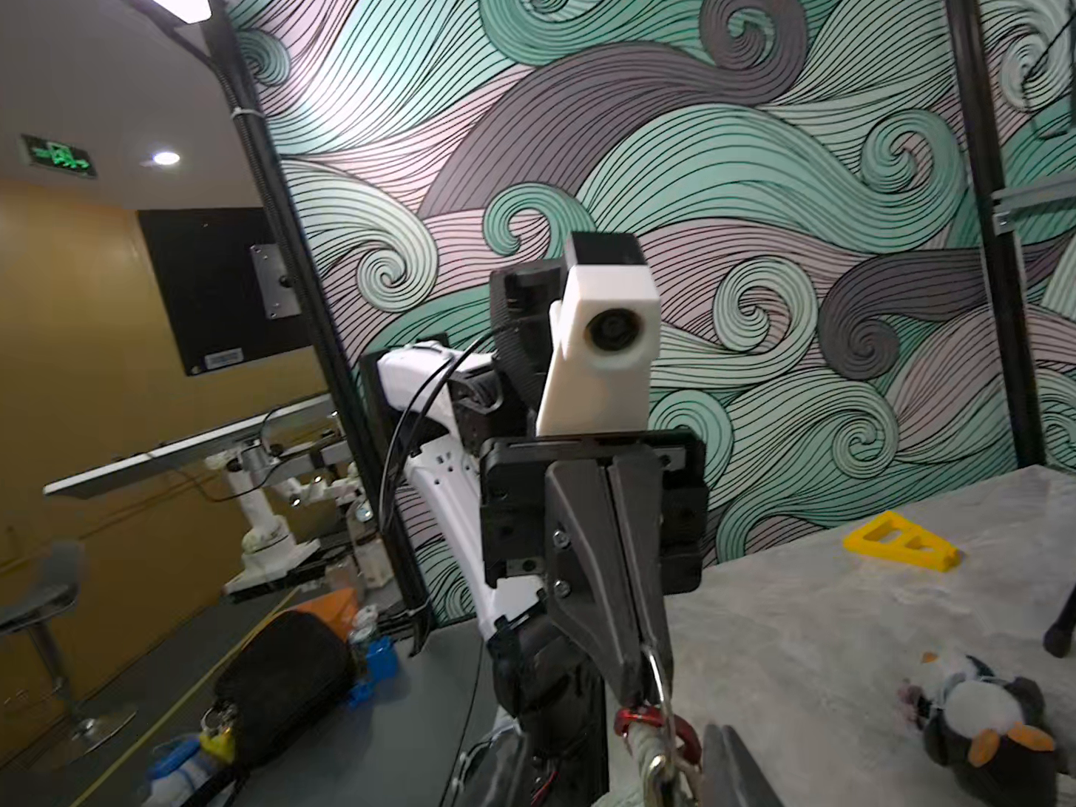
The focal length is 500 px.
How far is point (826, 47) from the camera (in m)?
0.742
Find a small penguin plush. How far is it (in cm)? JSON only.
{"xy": [978, 714], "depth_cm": 37.7}
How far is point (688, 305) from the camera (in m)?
0.791
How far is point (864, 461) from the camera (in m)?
0.856
